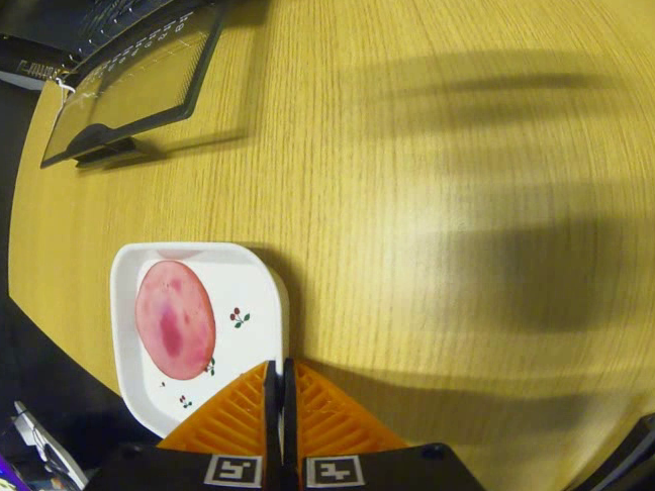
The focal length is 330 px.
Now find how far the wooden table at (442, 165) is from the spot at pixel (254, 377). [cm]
12.7 centimetres
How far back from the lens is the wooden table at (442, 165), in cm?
12.5 centimetres
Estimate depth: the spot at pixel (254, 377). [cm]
12.3 centimetres
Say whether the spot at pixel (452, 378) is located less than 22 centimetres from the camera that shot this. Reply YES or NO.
YES
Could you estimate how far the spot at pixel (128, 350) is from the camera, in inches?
7.3 inches
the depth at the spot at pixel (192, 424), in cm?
8.5 centimetres
